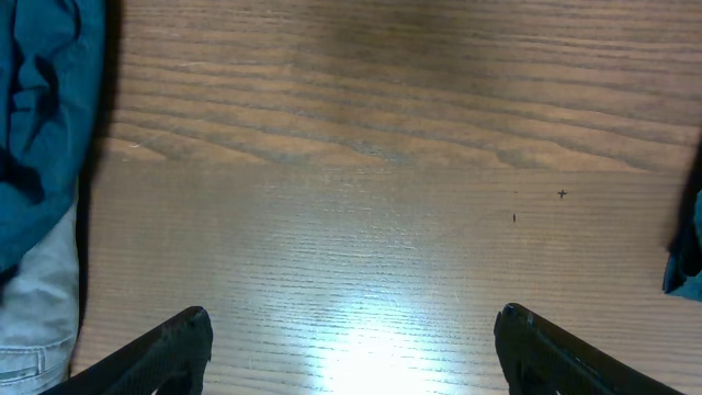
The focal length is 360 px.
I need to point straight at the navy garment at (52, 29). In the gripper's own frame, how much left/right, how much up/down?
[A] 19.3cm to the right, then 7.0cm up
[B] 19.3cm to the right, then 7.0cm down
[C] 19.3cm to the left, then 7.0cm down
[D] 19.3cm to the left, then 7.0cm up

D

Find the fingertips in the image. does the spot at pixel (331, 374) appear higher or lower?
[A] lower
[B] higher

A

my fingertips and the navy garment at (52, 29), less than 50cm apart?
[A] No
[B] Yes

B

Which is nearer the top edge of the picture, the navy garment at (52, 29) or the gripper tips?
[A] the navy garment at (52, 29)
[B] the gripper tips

A

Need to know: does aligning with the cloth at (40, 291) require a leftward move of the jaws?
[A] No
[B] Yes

B

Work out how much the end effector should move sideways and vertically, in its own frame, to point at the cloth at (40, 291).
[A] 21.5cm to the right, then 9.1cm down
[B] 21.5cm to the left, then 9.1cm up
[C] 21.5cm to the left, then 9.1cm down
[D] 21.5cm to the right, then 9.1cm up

C

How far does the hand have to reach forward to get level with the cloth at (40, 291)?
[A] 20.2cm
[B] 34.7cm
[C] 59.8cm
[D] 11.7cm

D

